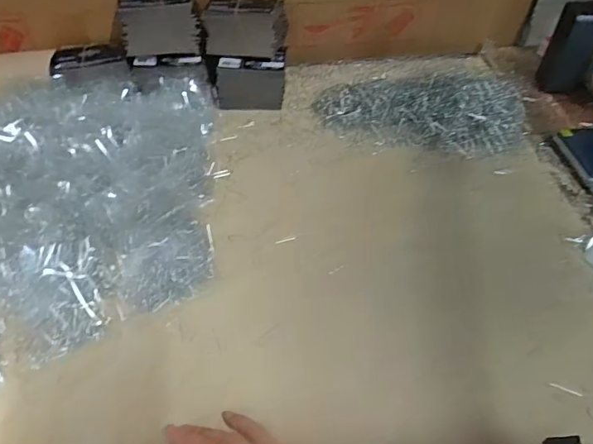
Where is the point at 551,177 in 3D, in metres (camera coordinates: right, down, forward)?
(0.330, -0.058, 0.610)

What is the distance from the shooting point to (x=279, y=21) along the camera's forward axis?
656 millimetres

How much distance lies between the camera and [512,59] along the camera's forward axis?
2.615 ft

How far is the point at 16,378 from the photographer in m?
0.44

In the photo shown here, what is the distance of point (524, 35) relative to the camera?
2.672ft

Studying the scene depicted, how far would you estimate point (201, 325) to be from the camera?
483 mm

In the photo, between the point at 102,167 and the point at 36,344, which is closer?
the point at 36,344

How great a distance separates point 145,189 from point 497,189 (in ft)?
1.39

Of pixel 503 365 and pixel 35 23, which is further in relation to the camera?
pixel 35 23

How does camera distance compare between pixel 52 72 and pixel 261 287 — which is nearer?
pixel 261 287

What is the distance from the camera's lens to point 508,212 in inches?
22.38

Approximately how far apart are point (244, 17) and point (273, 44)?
0.05 m

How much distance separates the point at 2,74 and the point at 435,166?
1.994 feet

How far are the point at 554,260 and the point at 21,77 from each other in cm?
72.0

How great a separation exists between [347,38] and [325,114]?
0.18m

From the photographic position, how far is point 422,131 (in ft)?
2.13

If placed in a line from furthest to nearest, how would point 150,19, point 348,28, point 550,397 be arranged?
point 348,28, point 150,19, point 550,397

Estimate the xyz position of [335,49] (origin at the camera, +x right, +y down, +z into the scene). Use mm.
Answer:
(67, -293, 801)

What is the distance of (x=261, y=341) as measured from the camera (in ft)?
1.55

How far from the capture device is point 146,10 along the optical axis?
0.64m

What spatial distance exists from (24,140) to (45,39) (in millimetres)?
217

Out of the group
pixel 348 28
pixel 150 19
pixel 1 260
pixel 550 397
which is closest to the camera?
pixel 550 397

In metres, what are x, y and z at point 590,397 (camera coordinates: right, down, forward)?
(0.276, 0.165, 0.440)
